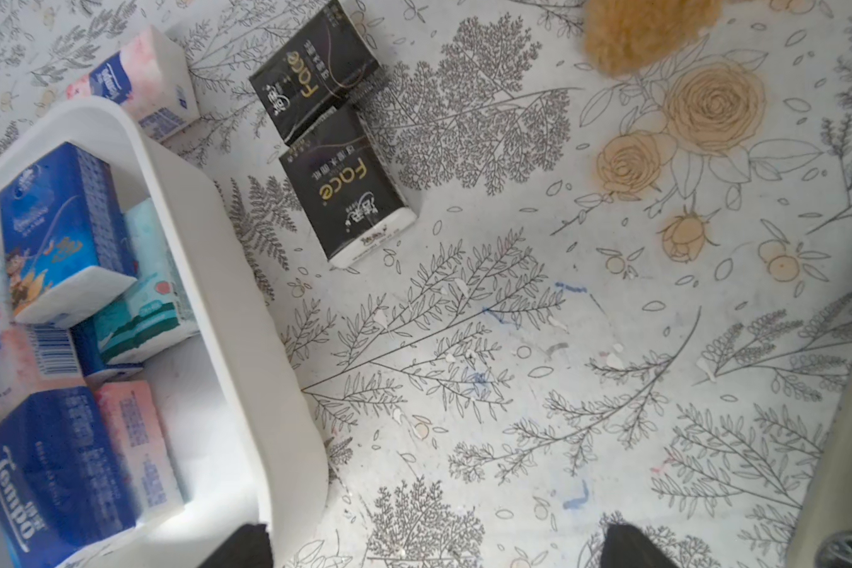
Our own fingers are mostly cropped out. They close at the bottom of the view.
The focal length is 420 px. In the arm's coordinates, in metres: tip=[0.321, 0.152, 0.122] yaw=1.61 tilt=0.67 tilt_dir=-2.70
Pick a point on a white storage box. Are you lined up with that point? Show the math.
White storage box: pixel (246, 449)
Going straight down, the gripper lands at: (507, 459)
Error right in the image ≈ -0.089 m
Error up in the image ≈ 0.009 m
Image right, in the arm's axes = (cos(yaw), sin(yaw)) = (cos(1.61), sin(1.61)) = (-0.039, 0.999)
Image up, in the arm's axes = (-sin(yaw), cos(yaw)) = (-0.999, -0.039)
Move = error right · image right + error up · image up = -0.089 · (-0.039, 0.999) + 0.009 · (-0.999, -0.039) = (-0.006, -0.089) m
Goal = tip + move = (0.321, 0.152) + (-0.006, -0.089) = (0.315, 0.063) m
Distance to move = √((-0.006)² + (-0.089)²) = 0.089 m
Lined up (within 0.02 m)? 0.089 ≥ 0.02, so no
